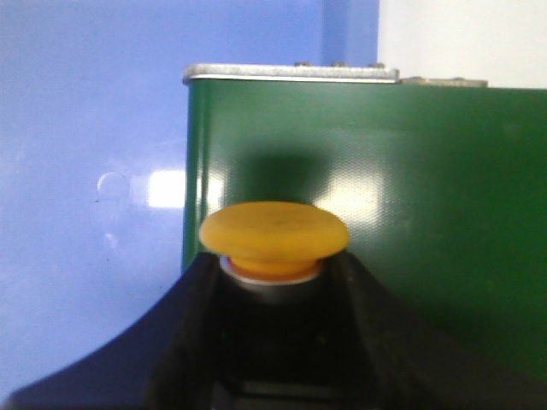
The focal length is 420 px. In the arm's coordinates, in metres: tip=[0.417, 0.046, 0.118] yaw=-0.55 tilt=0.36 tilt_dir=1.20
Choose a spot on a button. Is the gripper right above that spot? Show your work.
Button: pixel (273, 233)
Going straight down, the gripper lands at: (272, 307)
Gap right in the image: about 0.000 m
Gap up in the image: about 0.021 m
Image right, in the arm's axes = (cos(yaw), sin(yaw)) = (cos(-0.55), sin(-0.55)) = (0.853, -0.523)
Image up, in the arm's axes = (-sin(yaw), cos(yaw)) = (0.523, 0.853)
Move = gap right * image right + gap up * image up = 0.000 * (0.853, -0.523) + 0.021 * (0.523, 0.853) = (0.011, 0.018) m
Target = tip + move = (0.417, 0.046) + (0.011, 0.018) = (0.428, 0.064) m
Distance to move = sqrt(0.011^2 + 0.018^2) = 0.021 m
Lined up (within 0.02 m)? 0.021 >= 0.02, so no
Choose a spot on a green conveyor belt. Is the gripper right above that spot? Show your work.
Green conveyor belt: pixel (410, 214)
Going straight down, the gripper lands at: (272, 307)
Gap right in the image: about 0.045 m
Gap up in the image: about 0.025 m
Image right, in the arm's axes = (cos(yaw), sin(yaw)) = (cos(-0.55), sin(-0.55)) = (0.853, -0.523)
Image up, in the arm's axes = (-sin(yaw), cos(yaw)) = (0.523, 0.853)
Move = gap right * image right + gap up * image up = 0.045 * (0.853, -0.523) + 0.025 * (0.523, 0.853) = (0.051, -0.002) m
Target = tip + move = (0.417, 0.046) + (0.051, -0.002) = (0.468, 0.044) m
Distance to move = sqrt(0.051^2 + (-0.002)^2) = 0.051 m
Lined up (within 0.02 m)? 0.051 >= 0.02, so no
